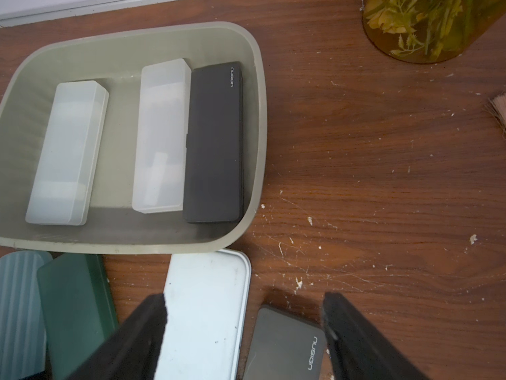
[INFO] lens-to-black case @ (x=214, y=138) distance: 28.3 cm
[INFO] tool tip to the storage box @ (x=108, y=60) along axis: 30.8 cm
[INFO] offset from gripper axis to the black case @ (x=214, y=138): left: 2.3 cm and up: 0.3 cm
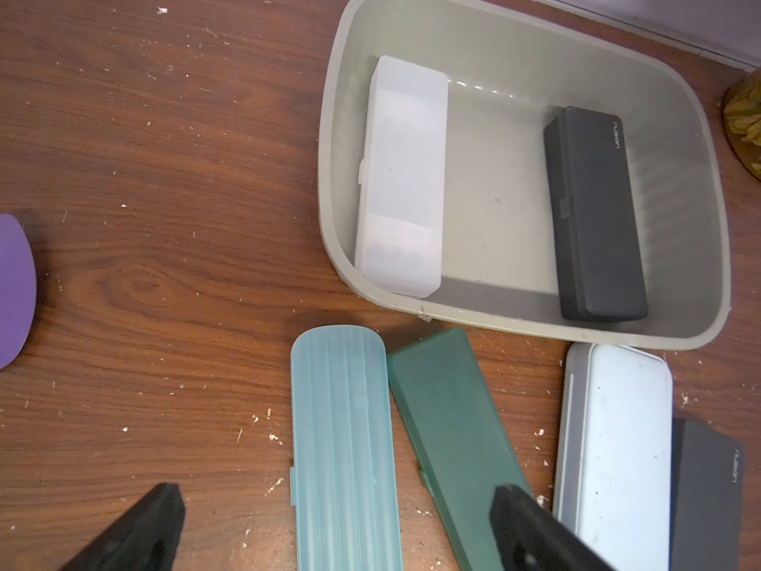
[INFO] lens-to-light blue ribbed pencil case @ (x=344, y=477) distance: 23.3 cm
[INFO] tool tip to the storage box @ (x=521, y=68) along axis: 32.2 cm
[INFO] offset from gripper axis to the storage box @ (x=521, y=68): right: 18.6 cm and up: 13.9 cm
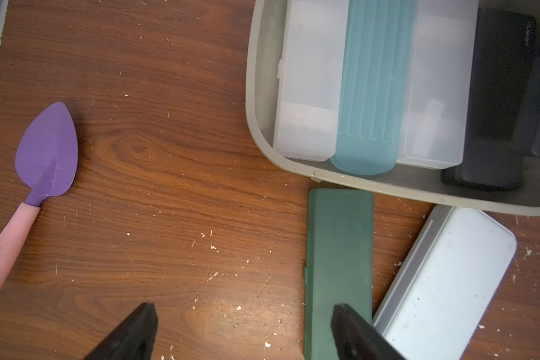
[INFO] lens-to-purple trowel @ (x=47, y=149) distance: 24.7 cm
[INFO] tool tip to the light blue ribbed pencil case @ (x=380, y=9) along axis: 24.4 cm
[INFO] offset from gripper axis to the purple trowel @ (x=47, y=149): left: 23.4 cm and up: 1.2 cm
